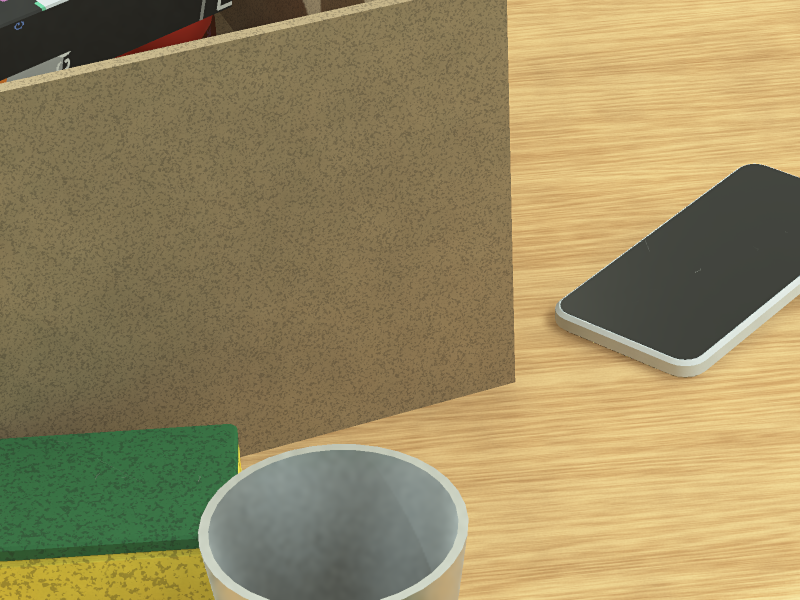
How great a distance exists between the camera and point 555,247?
3.398 ft

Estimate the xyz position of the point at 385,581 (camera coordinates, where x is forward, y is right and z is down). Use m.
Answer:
(0.799, -0.005, 0.089)

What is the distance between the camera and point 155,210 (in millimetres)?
858

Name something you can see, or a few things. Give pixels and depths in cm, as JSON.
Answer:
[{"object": "phone", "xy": [697, 277], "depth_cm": 99.8}]

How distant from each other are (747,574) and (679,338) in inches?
5.17

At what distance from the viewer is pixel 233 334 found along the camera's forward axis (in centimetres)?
89.7

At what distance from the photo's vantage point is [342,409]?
0.933 metres

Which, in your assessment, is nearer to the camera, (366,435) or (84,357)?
(84,357)

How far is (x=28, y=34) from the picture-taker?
91.5cm

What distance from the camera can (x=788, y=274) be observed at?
99.7 cm

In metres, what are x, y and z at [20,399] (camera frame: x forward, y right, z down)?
(0.876, -0.132, 0.035)

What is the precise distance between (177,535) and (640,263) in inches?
10.44

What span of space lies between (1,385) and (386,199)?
0.150 m

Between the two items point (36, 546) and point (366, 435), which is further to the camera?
point (366, 435)

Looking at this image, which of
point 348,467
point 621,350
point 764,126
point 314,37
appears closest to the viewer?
point 348,467

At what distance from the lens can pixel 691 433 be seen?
926 millimetres

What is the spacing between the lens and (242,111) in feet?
2.791

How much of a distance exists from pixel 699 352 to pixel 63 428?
24.3 cm
